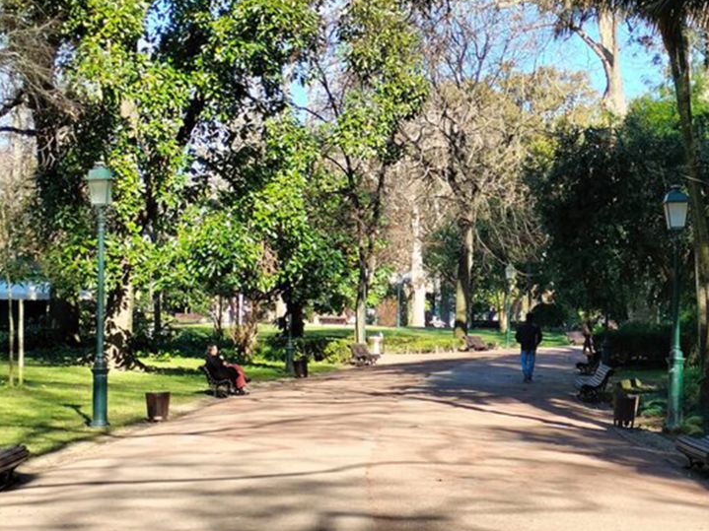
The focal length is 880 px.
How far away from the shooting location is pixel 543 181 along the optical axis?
92.4 ft

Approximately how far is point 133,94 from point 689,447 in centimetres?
1713

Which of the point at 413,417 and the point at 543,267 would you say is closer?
the point at 413,417

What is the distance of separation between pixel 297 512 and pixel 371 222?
2857 centimetres

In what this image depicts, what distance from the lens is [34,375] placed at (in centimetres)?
2264

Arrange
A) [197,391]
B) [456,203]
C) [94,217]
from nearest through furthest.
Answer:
[197,391] < [94,217] < [456,203]

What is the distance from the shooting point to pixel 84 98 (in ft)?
77.7

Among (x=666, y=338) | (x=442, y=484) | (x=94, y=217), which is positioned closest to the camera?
(x=442, y=484)

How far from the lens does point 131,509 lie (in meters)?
8.36

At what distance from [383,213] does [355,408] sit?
2557cm

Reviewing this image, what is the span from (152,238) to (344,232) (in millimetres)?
10575

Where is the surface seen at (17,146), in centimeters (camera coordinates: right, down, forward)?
(-1530, -541, 4055)

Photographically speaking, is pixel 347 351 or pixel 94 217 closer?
pixel 94 217

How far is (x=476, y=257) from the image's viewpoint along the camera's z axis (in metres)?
63.5

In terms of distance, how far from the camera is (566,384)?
24189 millimetres

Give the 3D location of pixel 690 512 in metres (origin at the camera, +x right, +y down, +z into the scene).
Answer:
(3.37, 2.48, 8.74)

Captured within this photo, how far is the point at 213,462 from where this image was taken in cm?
1104

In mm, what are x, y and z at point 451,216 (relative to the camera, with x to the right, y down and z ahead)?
(5584, -2846, 50894)

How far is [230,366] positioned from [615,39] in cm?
2504

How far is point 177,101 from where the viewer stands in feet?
77.8

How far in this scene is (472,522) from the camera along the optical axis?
26.2 feet

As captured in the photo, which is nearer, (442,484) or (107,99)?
(442,484)

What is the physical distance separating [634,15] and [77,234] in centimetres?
1534
